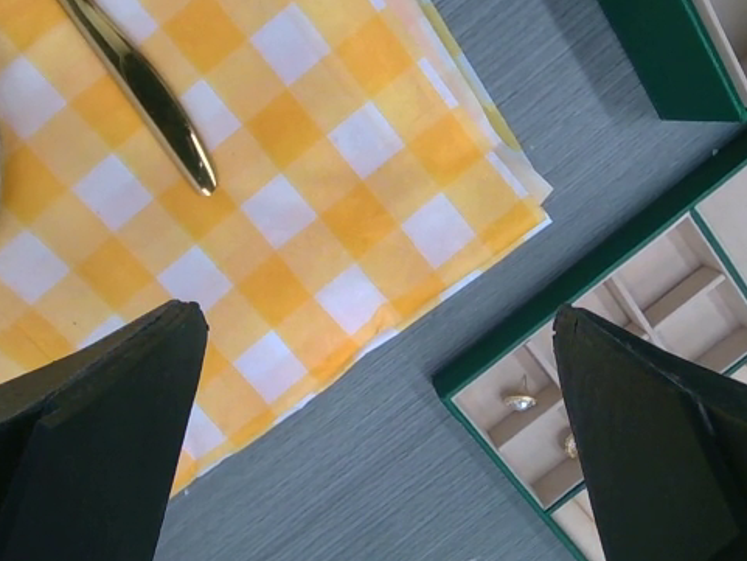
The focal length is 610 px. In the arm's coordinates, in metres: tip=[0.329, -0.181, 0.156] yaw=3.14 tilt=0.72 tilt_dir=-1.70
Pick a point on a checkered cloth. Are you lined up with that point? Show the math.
Checkered cloth: pixel (370, 193)
Going straight down, the gripper lands at: (348, 233)
Gap right in the picture ≈ 0.010 m
Gap up in the picture ≈ 0.018 m
Picture right, in the arm's axes = (cos(yaw), sin(yaw)) = (cos(3.14), sin(3.14)) = (-1.000, 0.002)
Picture up, in the arm's axes = (-sin(yaw), cos(yaw)) = (-0.002, -1.000)
Move = gap right × picture right + gap up × picture up = 0.010 × (-1.000, 0.002) + 0.018 × (-0.002, -1.000) = (-0.010, -0.018) m
New position = tip + move = (0.329, -0.181) + (-0.010, -0.018) = (0.319, -0.199) m
Length of the move = √((-0.010)² + (-0.018)²) = 0.021 m
Lined up (within 0.02 m)? 0.021 ≥ 0.02, so no
